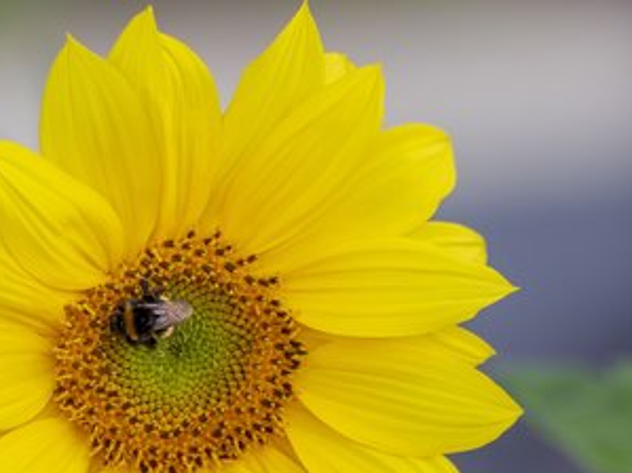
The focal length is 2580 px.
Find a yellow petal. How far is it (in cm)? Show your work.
Position in the image: (389, 288)
Edge pixels: (282, 290), (512, 288)
Apparent size = sqrt((512 - 282)^2 + (290 - 288)^2) = 230 px
True size ≈ 4.2 cm
Distance from the camera = focal length * true size / apparent size = 2580 * 4.2 / 230 = 47.1 cm
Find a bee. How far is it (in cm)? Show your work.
Position in the image: (149, 317)
Edge pixels: (110, 326), (191, 307)
Apparent size = sqrt((191 - 110)^2 + (326 - 307)^2) = 83 px
True size ≈ 1.6 cm
Distance from the camera = focal length * true size / apparent size = 2580 * 1.6 / 83 = 49.7 cm
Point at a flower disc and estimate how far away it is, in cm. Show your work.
Position in the image: (182, 366)
Edge pixels: (83, 427), (275, 296)
Apparent size = sqrt((275 - 83)^2 + (427 - 296)^2) = 232 px
True size ≈ 4.4 cm
Distance from the camera = focal length * true size / apparent size = 2580 * 4.4 / 232 = 48.9 cm
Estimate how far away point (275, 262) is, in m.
0.48
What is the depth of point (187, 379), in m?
0.51
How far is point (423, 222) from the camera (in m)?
0.47
